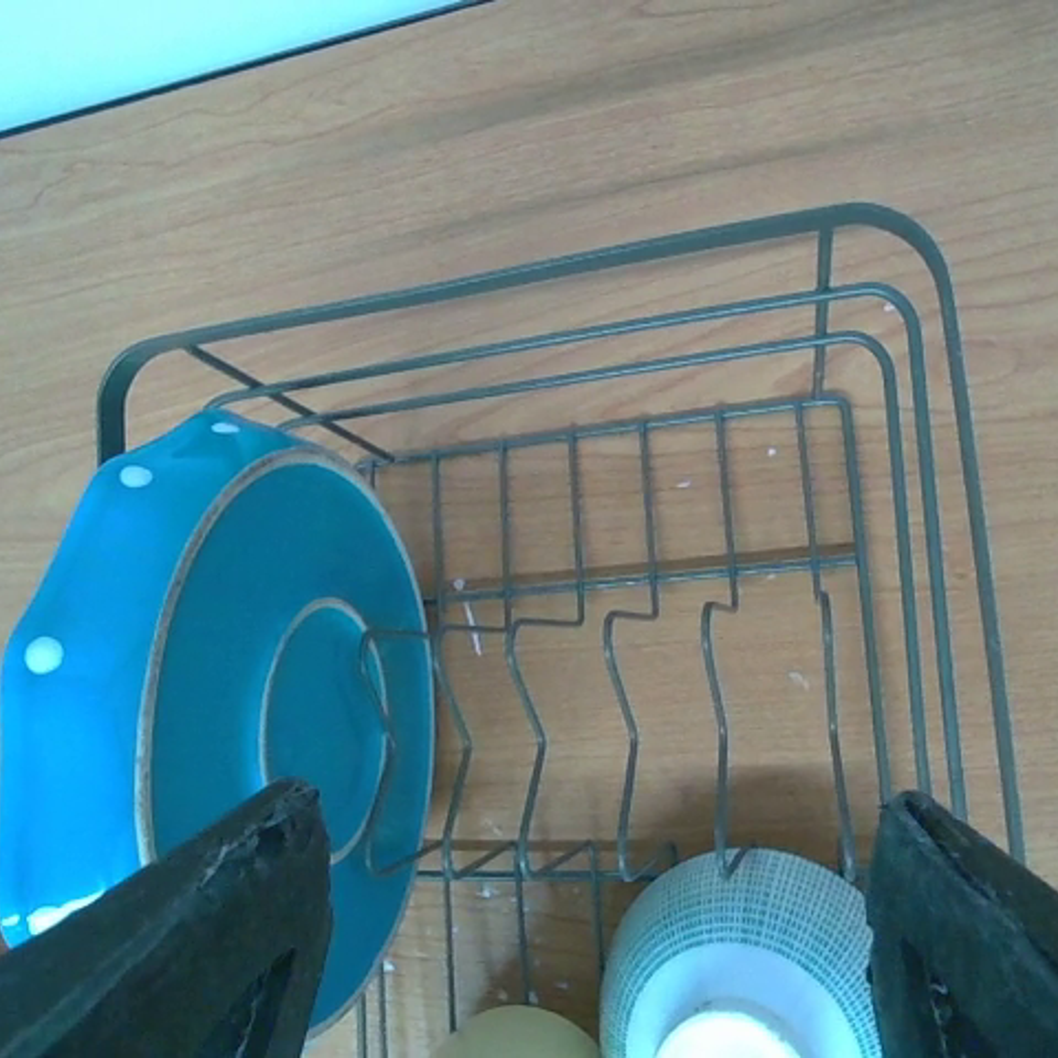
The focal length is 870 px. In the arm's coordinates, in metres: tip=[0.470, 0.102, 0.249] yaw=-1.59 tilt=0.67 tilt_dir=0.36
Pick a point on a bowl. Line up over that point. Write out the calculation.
Bowl: pixel (746, 964)
Spot straight below the gripper: (786, 689)
Gap right in the image ≈ -0.009 m
Gap up in the image ≈ -0.079 m
Image right, in the arm's axes = (cos(yaw), sin(yaw)) = (cos(-1.59), sin(-1.59)) = (-0.019, -1.000)
Image up, in the arm's axes = (-sin(yaw), cos(yaw)) = (1.000, -0.019)
Move = gap right · image right + gap up · image up = -0.009 · (-0.019, -1.000) + (-0.079) · (1.000, -0.019) = (-0.079, 0.011) m
Target = tip + move = (0.470, 0.102) + (-0.079, 0.011) = (0.391, 0.113) m
Length of the move = √((-0.079)² + 0.011²) = 0.080 m
Already lined up (within 0.02 m)? 0.080 ≥ 0.02, so no
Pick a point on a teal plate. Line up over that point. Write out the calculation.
Teal plate: pixel (221, 638)
Spot straight below the gripper: (786, 689)
Gap right in the image ≈ -0.126 m
Gap up in the image ≈ 0.020 m
Image right, in the arm's axes = (cos(yaw), sin(yaw)) = (cos(-1.59), sin(-1.59)) = (-0.019, -1.000)
Image up, in the arm's axes = (-sin(yaw), cos(yaw)) = (1.000, -0.019)
Move = gap right · image right + gap up · image up = -0.126 · (-0.019, -1.000) + 0.020 · (1.000, -0.019) = (0.022, 0.126) m
Target = tip + move = (0.470, 0.102) + (0.022, 0.126) = (0.492, 0.228) m
Length of the move = √(0.022² + 0.126²) = 0.128 m
Already lined up (within 0.02 m)? 0.128 ≥ 0.02, so no
